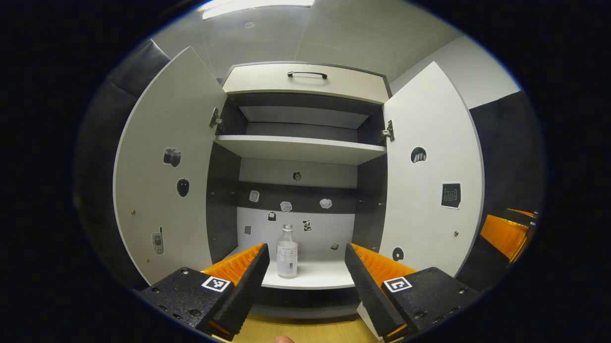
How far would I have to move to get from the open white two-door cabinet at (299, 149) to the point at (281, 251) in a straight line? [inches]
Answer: Around 13 inches.
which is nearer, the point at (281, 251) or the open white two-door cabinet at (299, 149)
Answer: The point at (281, 251).
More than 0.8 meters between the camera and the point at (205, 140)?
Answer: No.
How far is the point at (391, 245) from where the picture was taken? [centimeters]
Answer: Around 29 centimeters.
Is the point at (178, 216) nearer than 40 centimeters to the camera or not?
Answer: Yes.
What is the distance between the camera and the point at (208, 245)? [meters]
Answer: Around 0.34 meters.
